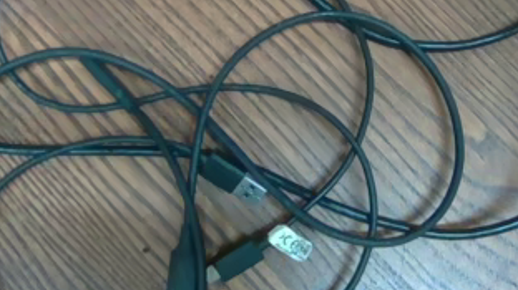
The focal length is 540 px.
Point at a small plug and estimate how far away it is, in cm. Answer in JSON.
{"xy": [223, 173], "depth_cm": 24.0}
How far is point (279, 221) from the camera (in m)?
0.25
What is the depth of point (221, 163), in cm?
23.8
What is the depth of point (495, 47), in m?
0.27
